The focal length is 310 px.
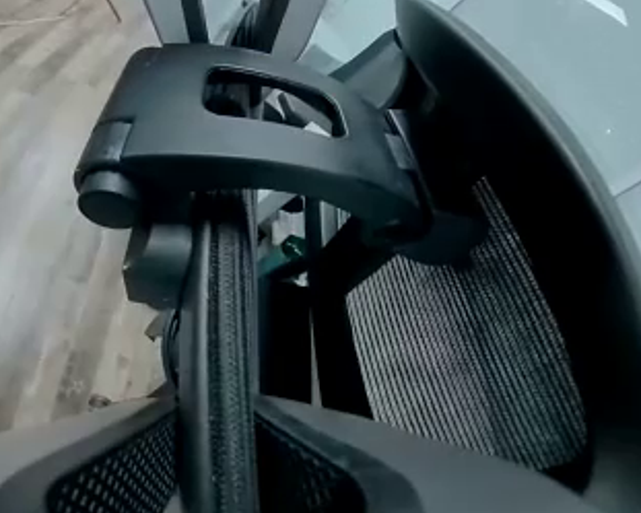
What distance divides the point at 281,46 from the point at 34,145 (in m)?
1.121

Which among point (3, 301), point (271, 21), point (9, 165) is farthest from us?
point (9, 165)

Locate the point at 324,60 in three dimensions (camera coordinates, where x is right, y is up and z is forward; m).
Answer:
(0.056, 0.812, 1.206)

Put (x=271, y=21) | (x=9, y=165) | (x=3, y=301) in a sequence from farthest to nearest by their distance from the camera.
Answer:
(x=9, y=165) → (x=3, y=301) → (x=271, y=21)

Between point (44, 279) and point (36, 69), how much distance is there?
37.50 inches

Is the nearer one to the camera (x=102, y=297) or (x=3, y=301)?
(x=3, y=301)

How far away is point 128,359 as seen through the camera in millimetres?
752

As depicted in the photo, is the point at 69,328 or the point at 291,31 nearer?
the point at 291,31

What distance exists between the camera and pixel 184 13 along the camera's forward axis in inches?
4.98

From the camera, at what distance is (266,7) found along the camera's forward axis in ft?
0.484

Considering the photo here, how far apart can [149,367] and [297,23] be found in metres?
0.930

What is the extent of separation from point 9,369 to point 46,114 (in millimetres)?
929

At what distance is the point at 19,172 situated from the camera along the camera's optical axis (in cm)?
66.0

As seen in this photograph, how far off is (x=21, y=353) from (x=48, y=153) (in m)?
0.690

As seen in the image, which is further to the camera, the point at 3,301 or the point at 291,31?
the point at 3,301

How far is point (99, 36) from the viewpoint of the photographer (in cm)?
113.0

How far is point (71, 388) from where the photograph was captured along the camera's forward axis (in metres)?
0.600

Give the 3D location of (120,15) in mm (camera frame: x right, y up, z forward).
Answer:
(-1078, 1478, 1305)

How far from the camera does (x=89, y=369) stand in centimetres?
65.5

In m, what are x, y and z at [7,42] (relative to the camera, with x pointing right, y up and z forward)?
(-1.246, 0.960, 0.714)

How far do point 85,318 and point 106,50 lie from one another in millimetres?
1360

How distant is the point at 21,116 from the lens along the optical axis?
0.709 metres

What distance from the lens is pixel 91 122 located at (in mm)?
933
